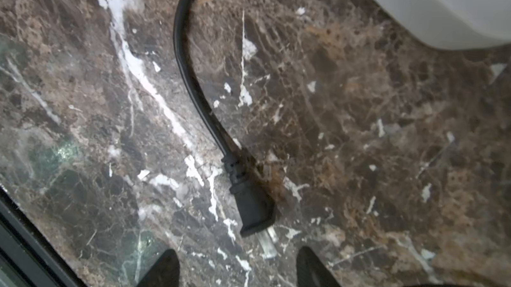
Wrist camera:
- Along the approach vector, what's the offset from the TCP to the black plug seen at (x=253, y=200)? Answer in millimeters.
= 21
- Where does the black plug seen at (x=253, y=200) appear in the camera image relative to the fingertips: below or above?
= above
